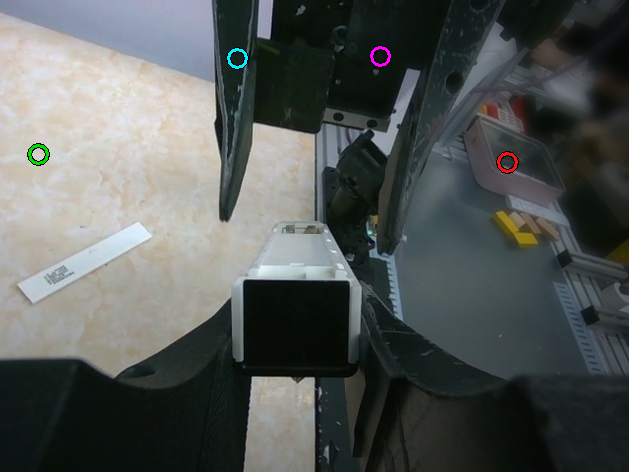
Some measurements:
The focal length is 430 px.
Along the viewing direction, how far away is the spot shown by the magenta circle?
21.0cm
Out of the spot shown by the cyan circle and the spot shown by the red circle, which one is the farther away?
the spot shown by the red circle
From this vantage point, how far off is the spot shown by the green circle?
53.9cm
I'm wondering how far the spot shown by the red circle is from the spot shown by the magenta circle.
86.1cm
